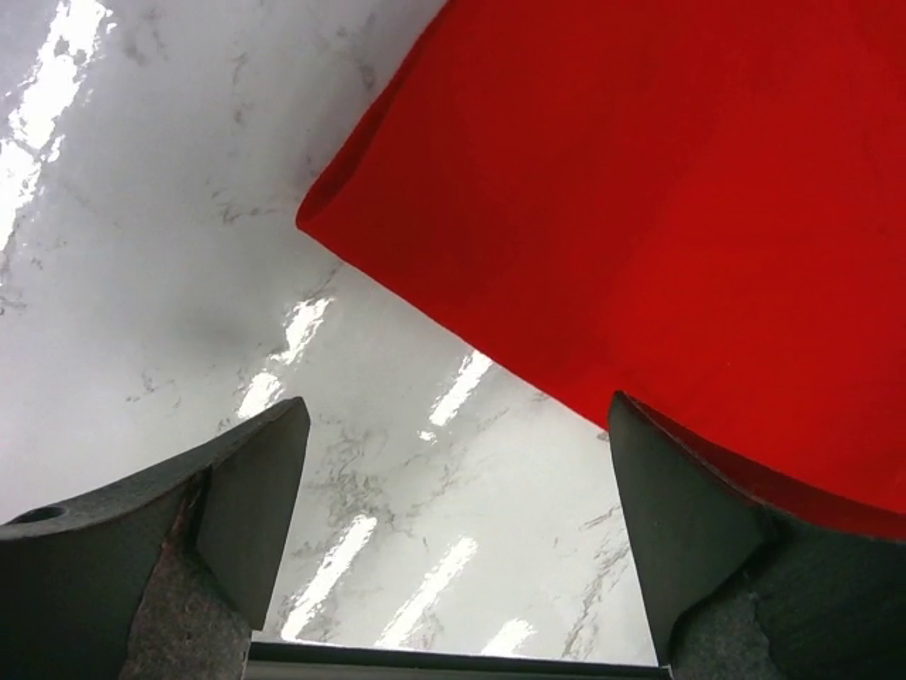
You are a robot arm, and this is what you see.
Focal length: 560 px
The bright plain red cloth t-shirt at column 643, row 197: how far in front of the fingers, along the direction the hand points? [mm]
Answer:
75 millimetres
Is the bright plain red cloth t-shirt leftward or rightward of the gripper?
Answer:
Right
